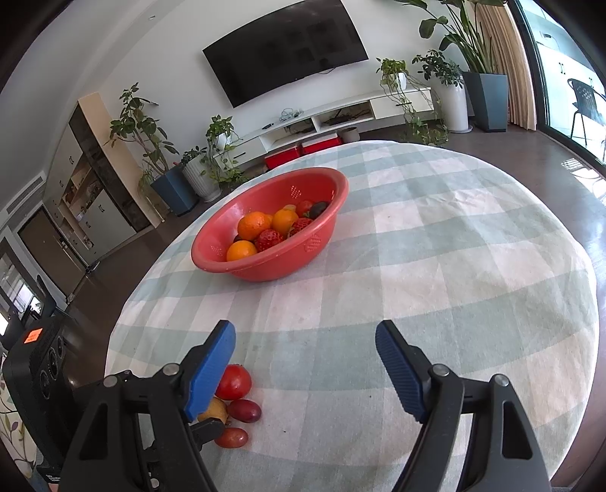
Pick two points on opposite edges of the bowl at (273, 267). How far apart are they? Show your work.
Actual size ~ 16.1 cm
Edge pixels: (201, 270), (349, 185)
Apparent size = sqrt((349 - 201)**2 + (270 - 185)**2) = 171 px
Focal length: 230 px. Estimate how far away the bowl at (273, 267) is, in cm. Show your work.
Distance from the camera = focal length * actual size / apparent size = 230 * 16.1 / 171 = 21.7 cm
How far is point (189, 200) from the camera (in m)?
2.286
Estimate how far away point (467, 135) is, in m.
1.327
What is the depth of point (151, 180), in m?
2.197
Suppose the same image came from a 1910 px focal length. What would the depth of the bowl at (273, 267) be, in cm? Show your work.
Distance from the camera = focal length * actual size / apparent size = 1910 * 16.1 / 171 = 179.8 cm
